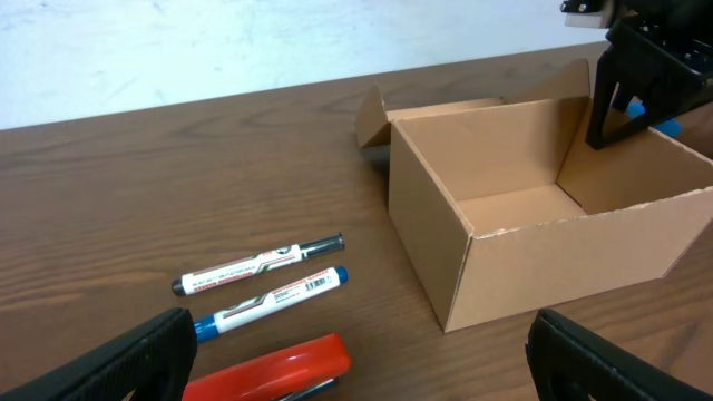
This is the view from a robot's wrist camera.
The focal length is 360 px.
With respect to the gripper, is the blue-capped marker at (287, 295) located on the left or on the right? left
How far in front of the end effector tip, along its axis, is the blue-capped marker at (287, 295)? 14.0 cm
